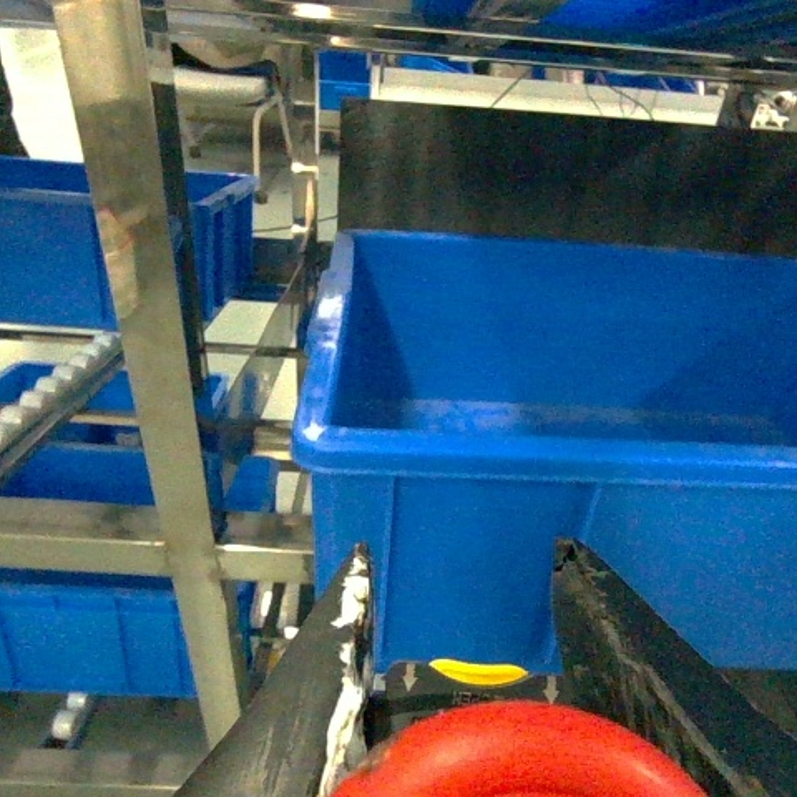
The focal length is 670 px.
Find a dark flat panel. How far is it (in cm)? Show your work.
Pixel: (611, 175)
Opposite edges: (607, 243), (615, 121)
Size in the image = √((615 − 607)² + (243 − 121)²) = 122 px
True size ≈ 10.1 cm
Distance from the camera = focal length × true size / size in the image = 670 × 10.1 / 122 = 55.5 cm
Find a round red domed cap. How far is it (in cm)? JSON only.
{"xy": [517, 754], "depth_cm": 6.2}
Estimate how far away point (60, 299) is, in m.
0.786
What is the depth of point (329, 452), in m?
0.283
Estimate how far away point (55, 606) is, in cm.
70.8
